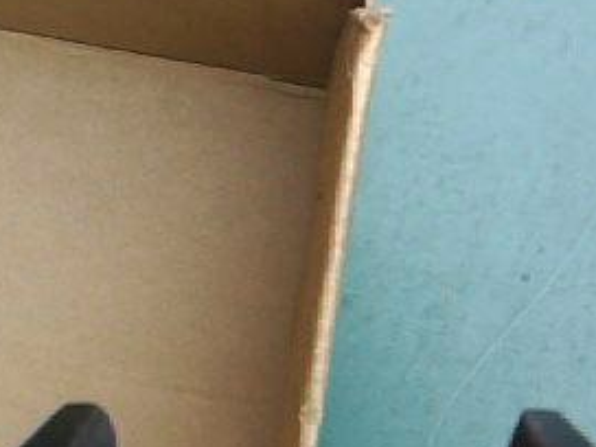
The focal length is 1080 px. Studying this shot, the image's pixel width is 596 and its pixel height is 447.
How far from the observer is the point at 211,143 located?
1.010ft

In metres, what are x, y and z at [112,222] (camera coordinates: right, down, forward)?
(-0.052, 0.000, 0.306)

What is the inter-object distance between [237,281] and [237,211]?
2.0 centimetres

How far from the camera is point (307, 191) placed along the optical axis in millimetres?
308

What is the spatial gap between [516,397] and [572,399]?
0.63 inches

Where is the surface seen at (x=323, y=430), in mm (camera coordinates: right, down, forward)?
(7, 58, 304)

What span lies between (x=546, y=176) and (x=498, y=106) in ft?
0.080

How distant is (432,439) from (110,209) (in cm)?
11.1

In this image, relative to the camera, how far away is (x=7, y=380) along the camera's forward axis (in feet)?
0.990

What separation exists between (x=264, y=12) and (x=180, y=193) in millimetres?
74

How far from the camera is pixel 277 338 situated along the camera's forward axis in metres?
0.305

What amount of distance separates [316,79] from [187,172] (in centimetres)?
4.5

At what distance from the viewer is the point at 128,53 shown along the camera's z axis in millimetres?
309

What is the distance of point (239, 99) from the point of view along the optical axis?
309 millimetres

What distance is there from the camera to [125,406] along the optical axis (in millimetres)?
302

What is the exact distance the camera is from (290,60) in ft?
0.938

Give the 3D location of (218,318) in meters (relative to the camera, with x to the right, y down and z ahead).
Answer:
(-0.022, 0.027, 0.304)

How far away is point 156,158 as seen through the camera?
307 millimetres
